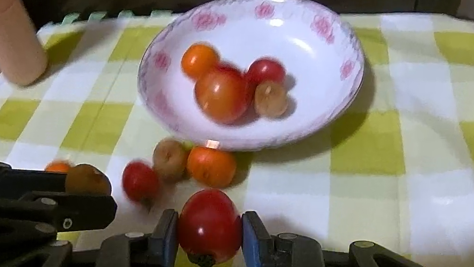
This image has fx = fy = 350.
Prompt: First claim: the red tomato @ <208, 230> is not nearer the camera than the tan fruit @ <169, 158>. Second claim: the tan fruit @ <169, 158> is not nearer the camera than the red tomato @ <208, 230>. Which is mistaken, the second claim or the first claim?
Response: the first claim

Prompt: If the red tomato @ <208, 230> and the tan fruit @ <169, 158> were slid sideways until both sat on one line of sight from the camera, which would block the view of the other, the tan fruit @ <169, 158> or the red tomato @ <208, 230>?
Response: the red tomato

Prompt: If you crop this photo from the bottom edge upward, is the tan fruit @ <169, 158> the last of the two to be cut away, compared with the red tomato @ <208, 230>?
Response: yes

